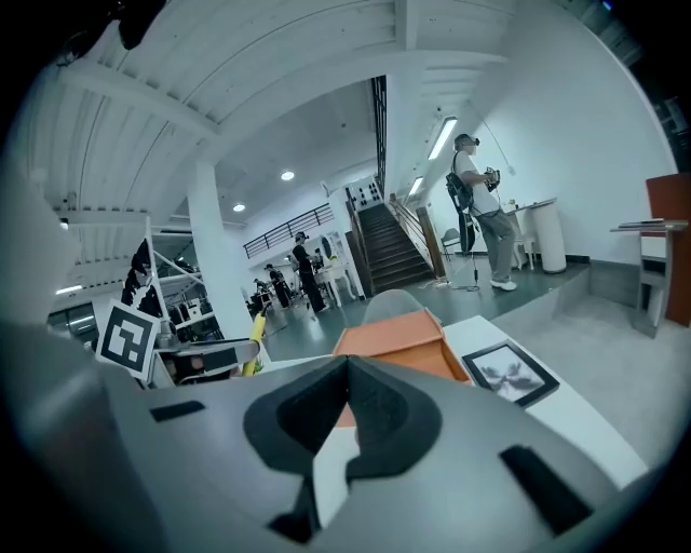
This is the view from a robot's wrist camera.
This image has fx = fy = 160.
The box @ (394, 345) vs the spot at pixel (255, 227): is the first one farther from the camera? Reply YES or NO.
NO.
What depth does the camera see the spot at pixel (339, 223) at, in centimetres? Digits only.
316.4
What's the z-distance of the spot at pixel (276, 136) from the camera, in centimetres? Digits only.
450.0
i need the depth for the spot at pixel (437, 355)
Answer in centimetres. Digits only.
31.5
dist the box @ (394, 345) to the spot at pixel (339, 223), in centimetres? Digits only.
310.0
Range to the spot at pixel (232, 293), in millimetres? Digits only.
1439
